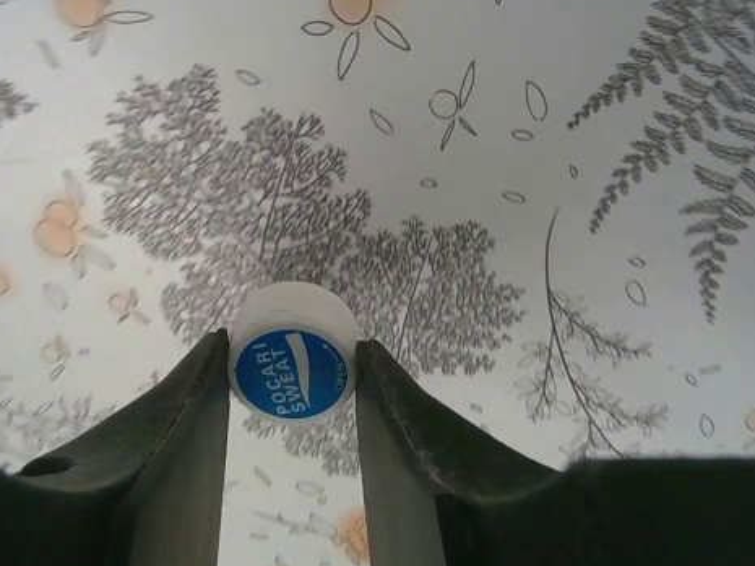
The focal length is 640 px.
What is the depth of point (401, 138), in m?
0.153
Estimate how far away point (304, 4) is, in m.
0.142
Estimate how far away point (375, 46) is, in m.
0.145
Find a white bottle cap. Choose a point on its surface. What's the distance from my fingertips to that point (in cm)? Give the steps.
Where the fingertips would meet: at (294, 350), depth ≈ 14.9 cm
White bottle cap: at (293, 331), depth ≈ 13.6 cm
Forward = object depth - fingertip depth = 13.6 - 14.9 = -1.3 cm
Right of the fingertips ≈ 0.0 cm
Down from the fingertips ≈ -0.6 cm
Straight-line distance = √(forward² + right² + down²) = √((-1.3)² + 0.0² + (-0.6)²) = 1.4 cm
